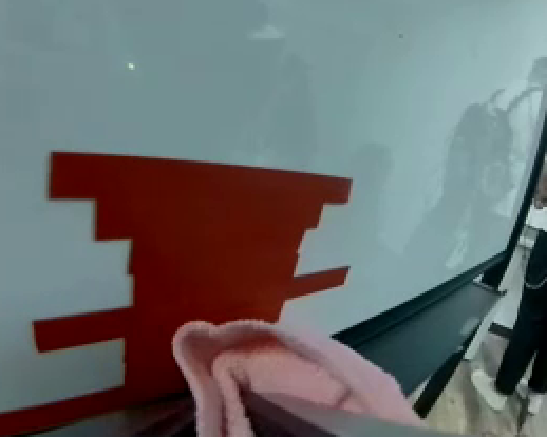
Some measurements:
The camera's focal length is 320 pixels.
[request] Quick one: depth of the cloth at pixel x=262, y=372? Use inches. Just the number.
[reply] 4.2
[request] Please compare the point at x=203, y=125 and the point at x=102, y=36 and say which is nearer to the camera.
[reply] point at x=102, y=36
[request] How far away from the viewer does the point at x=195, y=197 sit? Use inches. Just the number.
[reply] 3.4
[request] What distance is the point at x=415, y=245 from the camera at? Use inches. Just the number.
[reply] 8.0
